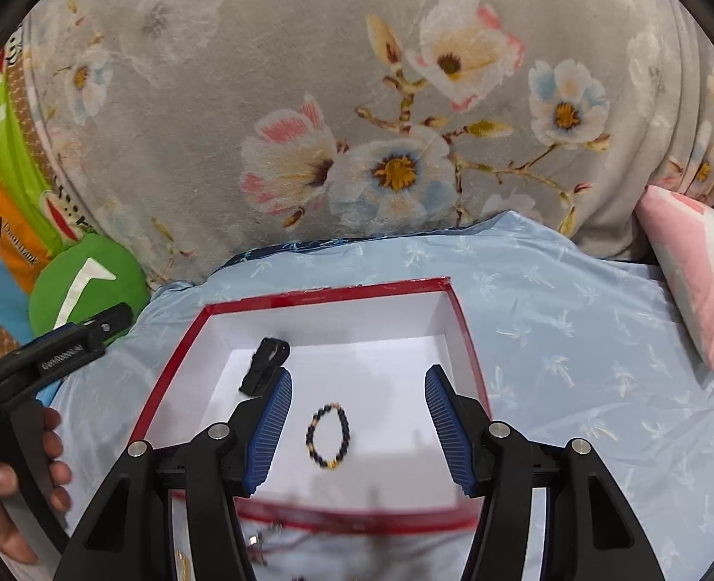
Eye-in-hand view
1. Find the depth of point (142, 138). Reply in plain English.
The z-distance from the camera to point (142, 138) is 36.3cm.
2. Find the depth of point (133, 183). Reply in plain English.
The z-distance from the camera to point (133, 183) is 42.6cm.
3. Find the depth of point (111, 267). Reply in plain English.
The z-distance from the camera to point (111, 267) is 52.4cm.
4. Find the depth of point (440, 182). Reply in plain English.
The z-distance from the camera to point (440, 182) is 44.7cm.
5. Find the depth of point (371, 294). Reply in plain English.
The z-distance from the camera to point (371, 294) is 34.3cm.
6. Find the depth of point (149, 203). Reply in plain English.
The z-distance from the camera to point (149, 203) is 46.1cm.
